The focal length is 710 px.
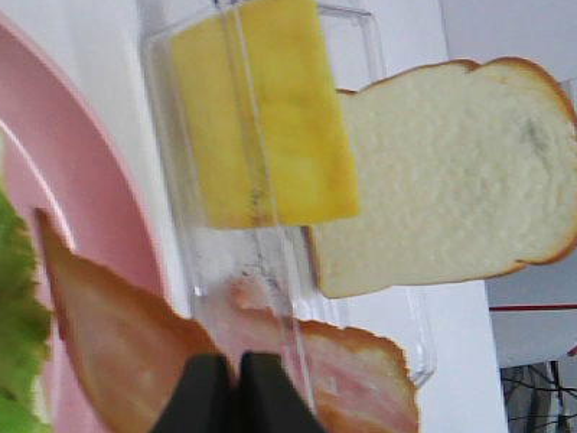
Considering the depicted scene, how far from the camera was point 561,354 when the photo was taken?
5.777 ft

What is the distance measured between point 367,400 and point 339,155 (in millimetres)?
86

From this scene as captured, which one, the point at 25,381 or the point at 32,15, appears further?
the point at 32,15

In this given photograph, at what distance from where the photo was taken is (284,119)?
0.830 ft

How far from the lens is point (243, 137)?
0.263 m

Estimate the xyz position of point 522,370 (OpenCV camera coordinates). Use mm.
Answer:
(908, 599, 2882)

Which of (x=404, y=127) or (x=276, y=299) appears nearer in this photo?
(x=276, y=299)

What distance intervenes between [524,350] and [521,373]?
117.5cm

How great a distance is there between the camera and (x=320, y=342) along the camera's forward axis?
0.860 feet

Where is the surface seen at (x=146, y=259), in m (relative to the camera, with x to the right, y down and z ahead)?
(-0.046, 0.014, 0.227)

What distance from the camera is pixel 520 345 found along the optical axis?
1796mm

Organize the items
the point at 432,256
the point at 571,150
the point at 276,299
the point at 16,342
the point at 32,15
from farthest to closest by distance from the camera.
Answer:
the point at 432,256
the point at 571,150
the point at 276,299
the point at 32,15
the point at 16,342

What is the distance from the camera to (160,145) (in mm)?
289

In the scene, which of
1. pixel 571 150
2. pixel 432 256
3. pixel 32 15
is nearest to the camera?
pixel 32 15

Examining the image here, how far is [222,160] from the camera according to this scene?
0.898 feet

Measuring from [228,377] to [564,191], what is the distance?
0.845ft

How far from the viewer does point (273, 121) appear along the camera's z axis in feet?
0.840

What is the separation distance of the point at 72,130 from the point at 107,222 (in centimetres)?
3.2

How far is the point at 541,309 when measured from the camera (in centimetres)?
174.0

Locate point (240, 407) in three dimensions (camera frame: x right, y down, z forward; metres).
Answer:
(-0.007, 0.028, 0.106)

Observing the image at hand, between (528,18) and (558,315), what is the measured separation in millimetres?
1252

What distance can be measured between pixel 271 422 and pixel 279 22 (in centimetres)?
18.1
